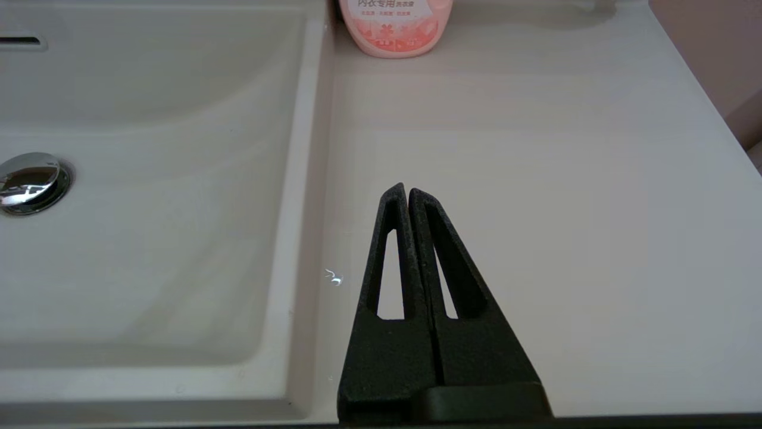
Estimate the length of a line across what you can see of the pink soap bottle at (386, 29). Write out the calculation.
Actual span ≈ 9.5 cm
Endpoints: (347, 29), (444, 29)
Span in pixels = 444 − 347 = 97 px
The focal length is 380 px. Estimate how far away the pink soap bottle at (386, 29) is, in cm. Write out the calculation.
Distance = focal length × actual span ÷ span in pixels = 380 × 9.5 ÷ 97 = 37.2 cm
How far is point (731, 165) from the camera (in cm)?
32.7
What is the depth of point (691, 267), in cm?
28.1
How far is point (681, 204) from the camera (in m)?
0.308
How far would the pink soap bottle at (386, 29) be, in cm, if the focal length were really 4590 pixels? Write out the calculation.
Distance = focal length × actual span ÷ span in pixels = 4590 × 9.5 ÷ 97 = 449.5 cm
